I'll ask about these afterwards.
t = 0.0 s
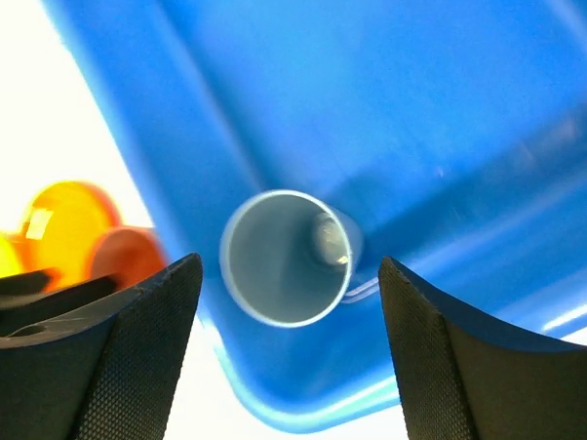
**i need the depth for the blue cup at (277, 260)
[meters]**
0.305

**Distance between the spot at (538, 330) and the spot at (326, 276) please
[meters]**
0.179

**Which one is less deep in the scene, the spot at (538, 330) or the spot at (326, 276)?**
spot at (538, 330)

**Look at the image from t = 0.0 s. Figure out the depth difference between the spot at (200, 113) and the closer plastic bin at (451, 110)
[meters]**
0.049

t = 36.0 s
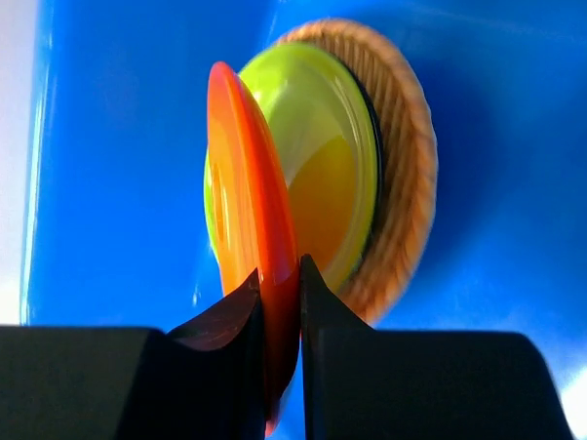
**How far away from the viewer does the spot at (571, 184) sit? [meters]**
0.146

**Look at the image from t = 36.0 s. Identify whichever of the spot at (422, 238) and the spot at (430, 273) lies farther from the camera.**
spot at (430, 273)

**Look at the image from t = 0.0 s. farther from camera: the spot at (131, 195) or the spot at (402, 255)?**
spot at (131, 195)

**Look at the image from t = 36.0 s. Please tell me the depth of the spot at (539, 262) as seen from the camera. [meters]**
0.155

